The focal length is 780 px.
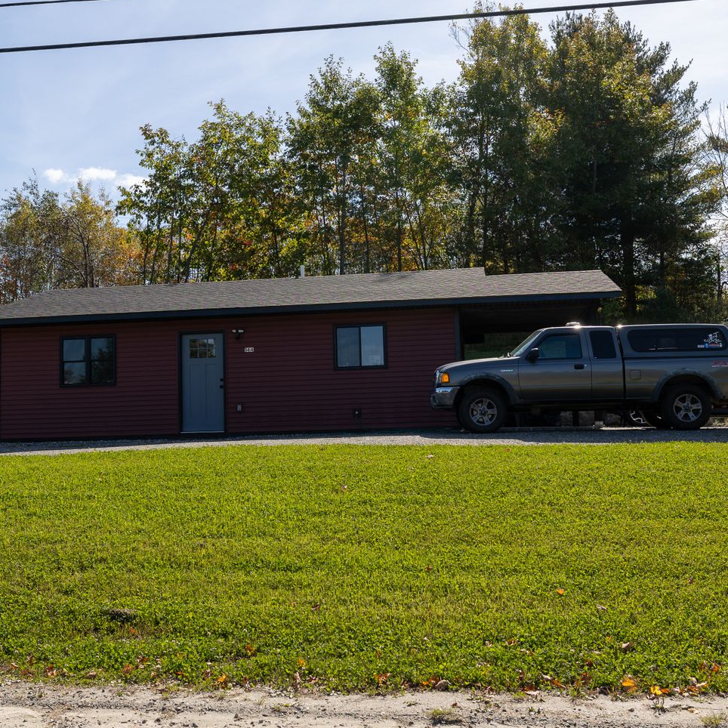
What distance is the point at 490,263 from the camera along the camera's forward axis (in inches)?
1232

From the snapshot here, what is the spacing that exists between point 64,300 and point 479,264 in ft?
57.3

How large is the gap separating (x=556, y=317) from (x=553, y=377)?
484 cm

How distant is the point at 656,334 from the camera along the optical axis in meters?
13.7

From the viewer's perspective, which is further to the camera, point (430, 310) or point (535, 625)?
point (430, 310)

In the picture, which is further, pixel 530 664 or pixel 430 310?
pixel 430 310

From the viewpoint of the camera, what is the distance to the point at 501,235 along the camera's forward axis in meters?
30.6

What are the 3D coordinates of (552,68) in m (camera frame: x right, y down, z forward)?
(8.00, -12.57, 33.12)

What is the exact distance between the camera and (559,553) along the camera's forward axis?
263 inches

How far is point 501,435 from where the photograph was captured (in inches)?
525

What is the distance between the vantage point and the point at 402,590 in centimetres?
607

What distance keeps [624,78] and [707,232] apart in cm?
707

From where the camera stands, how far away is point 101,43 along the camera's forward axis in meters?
8.36

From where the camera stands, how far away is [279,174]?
33.4m

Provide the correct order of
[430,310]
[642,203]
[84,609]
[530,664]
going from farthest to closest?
1. [642,203]
2. [430,310]
3. [84,609]
4. [530,664]

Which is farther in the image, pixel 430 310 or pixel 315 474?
pixel 430 310

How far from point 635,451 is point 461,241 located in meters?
22.2

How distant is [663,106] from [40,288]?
31.5 meters

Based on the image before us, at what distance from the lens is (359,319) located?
16756 millimetres

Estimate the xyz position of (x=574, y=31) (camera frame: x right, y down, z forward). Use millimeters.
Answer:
(9903, -15684, 36720)

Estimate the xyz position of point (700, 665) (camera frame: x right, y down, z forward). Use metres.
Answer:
(2.03, 1.82, 4.78)

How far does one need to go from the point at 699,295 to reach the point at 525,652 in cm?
2961

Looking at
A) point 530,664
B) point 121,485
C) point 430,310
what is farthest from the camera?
point 430,310
